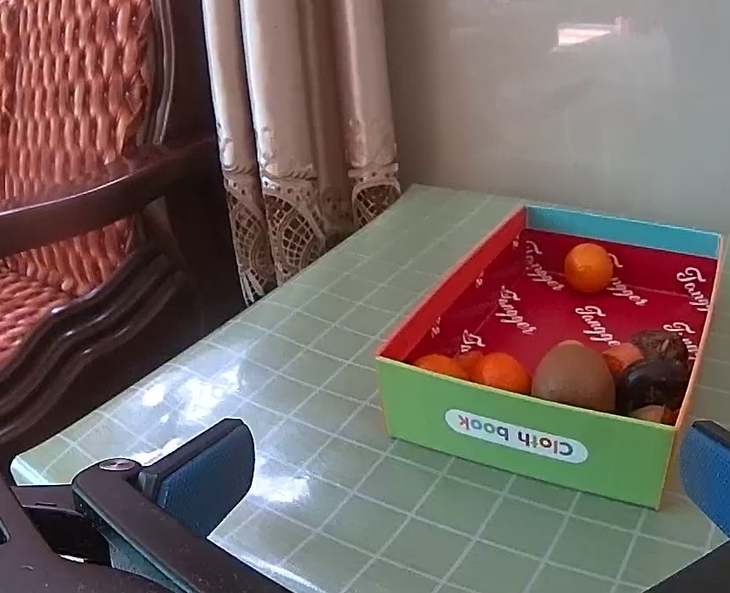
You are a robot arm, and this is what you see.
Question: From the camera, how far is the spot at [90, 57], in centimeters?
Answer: 85.1 cm

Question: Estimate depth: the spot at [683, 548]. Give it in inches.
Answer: 10.8 in

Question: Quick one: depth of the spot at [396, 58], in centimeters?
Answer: 75.2 cm

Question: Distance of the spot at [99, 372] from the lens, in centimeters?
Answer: 74.6 cm

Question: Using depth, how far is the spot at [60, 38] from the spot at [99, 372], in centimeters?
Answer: 54.8 cm

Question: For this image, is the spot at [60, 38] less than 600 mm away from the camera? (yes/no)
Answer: No

